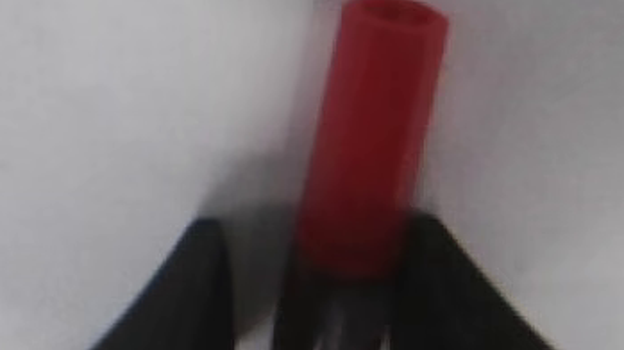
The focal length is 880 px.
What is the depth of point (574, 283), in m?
0.118
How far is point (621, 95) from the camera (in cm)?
10.8
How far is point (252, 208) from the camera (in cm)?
11.5
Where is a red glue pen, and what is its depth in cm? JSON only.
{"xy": [390, 34], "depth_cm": 9.4}
